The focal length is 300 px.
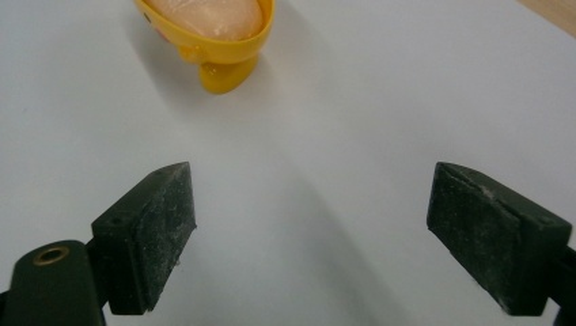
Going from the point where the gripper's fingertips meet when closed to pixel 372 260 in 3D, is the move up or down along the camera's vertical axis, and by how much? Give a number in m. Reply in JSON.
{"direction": "down", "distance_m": 0.043}

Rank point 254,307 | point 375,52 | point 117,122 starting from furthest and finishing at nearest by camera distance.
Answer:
point 375,52, point 117,122, point 254,307

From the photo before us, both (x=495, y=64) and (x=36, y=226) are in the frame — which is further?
(x=495, y=64)

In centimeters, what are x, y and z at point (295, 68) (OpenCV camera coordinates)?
(0.6, -6.5, 20.4)

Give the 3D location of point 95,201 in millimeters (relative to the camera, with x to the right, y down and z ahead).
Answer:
(-107, 22, 164)

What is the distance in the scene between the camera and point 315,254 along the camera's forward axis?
0.498 feet

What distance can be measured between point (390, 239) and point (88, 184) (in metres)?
0.172

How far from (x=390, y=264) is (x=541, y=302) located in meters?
0.086

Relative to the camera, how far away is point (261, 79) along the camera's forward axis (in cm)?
20.0

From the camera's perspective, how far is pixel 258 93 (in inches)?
7.70

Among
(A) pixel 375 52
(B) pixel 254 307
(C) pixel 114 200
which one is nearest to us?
(B) pixel 254 307

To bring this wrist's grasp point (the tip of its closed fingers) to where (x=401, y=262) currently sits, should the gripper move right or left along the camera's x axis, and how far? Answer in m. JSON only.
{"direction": "right", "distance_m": 0.049}

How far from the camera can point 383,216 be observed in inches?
6.30

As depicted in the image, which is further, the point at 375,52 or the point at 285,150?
the point at 375,52

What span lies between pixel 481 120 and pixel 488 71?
43 mm

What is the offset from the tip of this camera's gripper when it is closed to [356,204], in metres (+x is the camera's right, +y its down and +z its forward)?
(0.029, 0.017, 0.051)

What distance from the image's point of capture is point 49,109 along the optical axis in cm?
19.1

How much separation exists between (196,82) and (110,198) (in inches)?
3.58

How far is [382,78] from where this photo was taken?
20.0 centimetres

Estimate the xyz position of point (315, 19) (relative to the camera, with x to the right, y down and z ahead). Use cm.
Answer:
(2.2, -10.9, 22.4)

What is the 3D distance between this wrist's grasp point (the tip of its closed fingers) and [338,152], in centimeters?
6.9

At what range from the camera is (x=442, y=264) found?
15.0cm

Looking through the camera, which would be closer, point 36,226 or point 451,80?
point 36,226

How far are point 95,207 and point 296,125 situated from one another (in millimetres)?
124

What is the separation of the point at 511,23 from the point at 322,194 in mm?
204

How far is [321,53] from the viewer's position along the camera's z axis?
21.0 centimetres

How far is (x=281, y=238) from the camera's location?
0.156 metres
